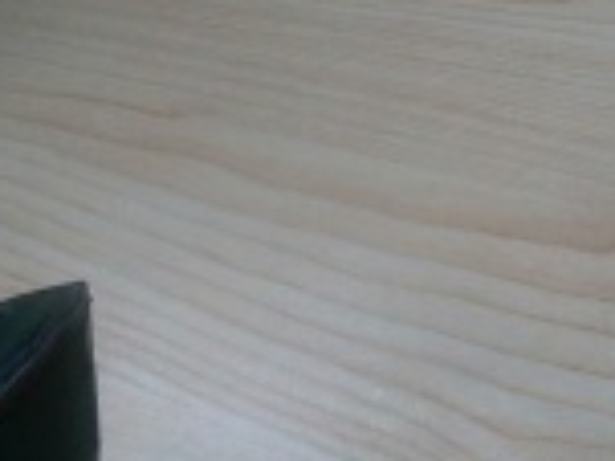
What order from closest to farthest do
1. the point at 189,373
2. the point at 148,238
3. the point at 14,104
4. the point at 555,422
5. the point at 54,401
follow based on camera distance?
the point at 54,401 → the point at 555,422 → the point at 189,373 → the point at 148,238 → the point at 14,104

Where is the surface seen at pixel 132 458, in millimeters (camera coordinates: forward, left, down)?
(172, 34, 45)

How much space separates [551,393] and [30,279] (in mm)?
125

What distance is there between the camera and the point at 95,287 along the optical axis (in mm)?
210

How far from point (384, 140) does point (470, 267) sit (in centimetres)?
5.3

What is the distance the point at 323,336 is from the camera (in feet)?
0.62

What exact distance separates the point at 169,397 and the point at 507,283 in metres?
0.08

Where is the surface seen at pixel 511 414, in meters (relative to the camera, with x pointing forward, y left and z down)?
(0.167, -0.039, 0.035)

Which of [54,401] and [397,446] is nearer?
[54,401]

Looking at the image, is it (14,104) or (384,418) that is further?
(14,104)

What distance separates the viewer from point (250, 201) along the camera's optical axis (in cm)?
22.6

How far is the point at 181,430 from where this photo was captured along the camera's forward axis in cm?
17.6

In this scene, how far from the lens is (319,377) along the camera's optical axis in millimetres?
181

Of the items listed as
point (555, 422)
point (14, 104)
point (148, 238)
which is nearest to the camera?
point (555, 422)

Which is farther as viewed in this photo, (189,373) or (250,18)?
(250,18)

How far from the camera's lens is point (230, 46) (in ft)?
0.93

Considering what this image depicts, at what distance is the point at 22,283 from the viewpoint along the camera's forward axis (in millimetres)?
215

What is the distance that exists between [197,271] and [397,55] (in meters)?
0.10

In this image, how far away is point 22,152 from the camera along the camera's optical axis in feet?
0.84

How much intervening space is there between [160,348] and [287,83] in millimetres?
102

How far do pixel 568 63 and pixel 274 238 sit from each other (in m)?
0.10

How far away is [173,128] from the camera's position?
0.838 feet

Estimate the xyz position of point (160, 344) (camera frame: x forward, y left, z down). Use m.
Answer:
(0.193, 0.032, 0.025)
